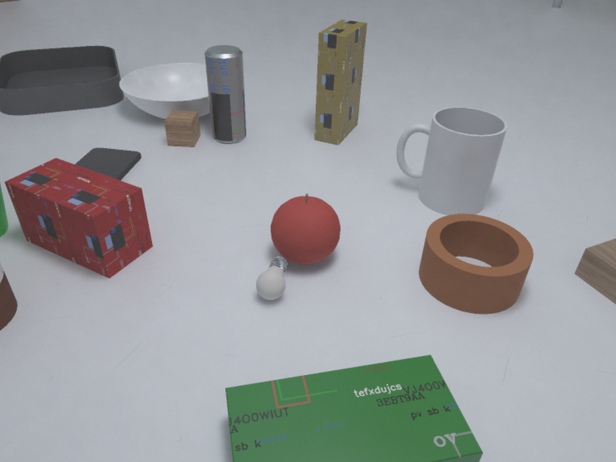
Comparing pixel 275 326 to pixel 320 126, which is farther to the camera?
pixel 320 126

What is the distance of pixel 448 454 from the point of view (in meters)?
0.323

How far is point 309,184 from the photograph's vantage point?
669 mm

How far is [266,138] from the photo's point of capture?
2.561 ft

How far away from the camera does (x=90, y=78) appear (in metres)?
0.969

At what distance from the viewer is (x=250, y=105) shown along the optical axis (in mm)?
891

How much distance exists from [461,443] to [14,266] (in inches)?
18.04

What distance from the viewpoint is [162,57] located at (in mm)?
1099

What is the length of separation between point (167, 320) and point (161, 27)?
3.518 feet

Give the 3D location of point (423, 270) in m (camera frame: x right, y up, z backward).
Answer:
(0.117, -0.040, -0.504)

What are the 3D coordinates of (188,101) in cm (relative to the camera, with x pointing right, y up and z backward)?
(-18.3, 19.7, -76.3)

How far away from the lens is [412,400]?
0.356 meters

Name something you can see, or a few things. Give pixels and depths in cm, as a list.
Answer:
- cube (182, 129): 73.2 cm
- bowl (168, 88): 89.9 cm
- tray (56, 73): 98.6 cm

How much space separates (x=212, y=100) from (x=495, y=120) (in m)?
0.387

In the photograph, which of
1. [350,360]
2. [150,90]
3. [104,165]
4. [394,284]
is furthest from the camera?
[150,90]

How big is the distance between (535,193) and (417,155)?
0.569 feet

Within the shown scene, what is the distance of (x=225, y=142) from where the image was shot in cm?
75.5

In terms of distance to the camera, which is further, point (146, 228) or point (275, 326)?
point (146, 228)
